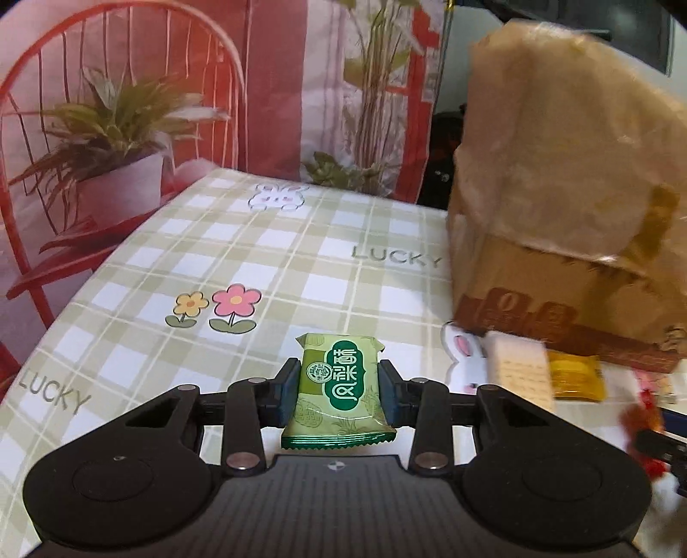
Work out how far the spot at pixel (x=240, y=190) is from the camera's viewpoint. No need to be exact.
That's 42 cm.
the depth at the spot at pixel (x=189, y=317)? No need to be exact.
It's 24 cm away.
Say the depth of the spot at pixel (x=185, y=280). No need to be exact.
I'd estimate 27 cm.
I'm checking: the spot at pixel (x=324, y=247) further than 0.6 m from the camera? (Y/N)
N
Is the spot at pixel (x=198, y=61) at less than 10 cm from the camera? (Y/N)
N
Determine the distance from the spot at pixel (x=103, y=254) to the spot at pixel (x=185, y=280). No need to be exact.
Around 26 cm, point to point.
